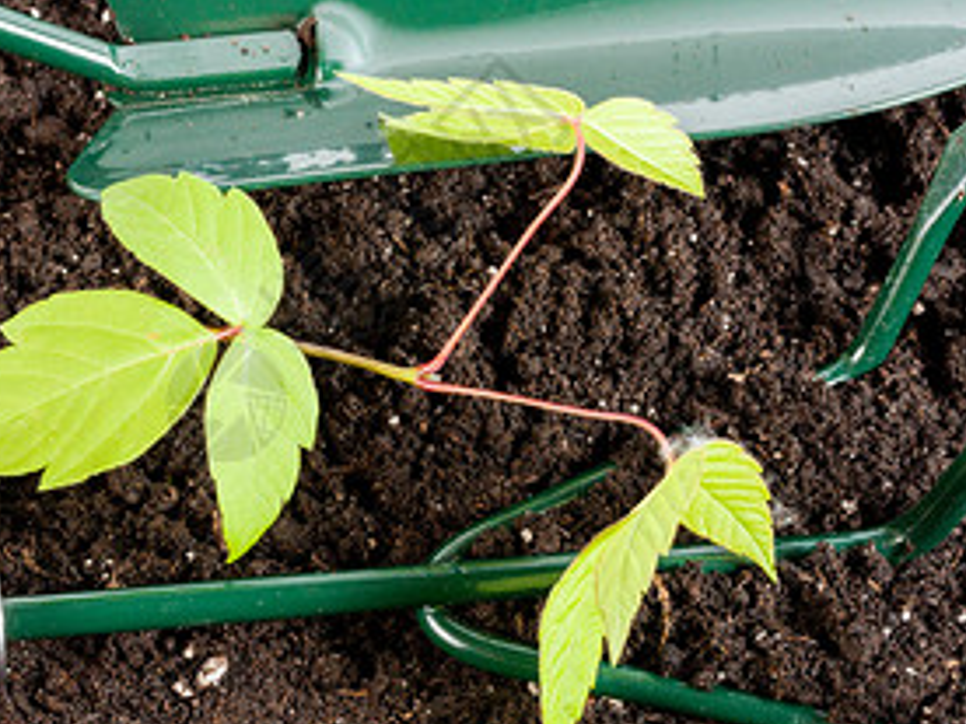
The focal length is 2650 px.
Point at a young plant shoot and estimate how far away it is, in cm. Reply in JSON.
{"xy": [267, 379], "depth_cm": 41.1}
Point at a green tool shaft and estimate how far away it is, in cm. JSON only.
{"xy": [337, 592], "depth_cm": 43.1}
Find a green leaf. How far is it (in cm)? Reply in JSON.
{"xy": [78, 386], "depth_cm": 40.7}
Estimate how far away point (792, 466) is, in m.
0.467
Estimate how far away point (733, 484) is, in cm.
40.8
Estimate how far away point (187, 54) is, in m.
0.465
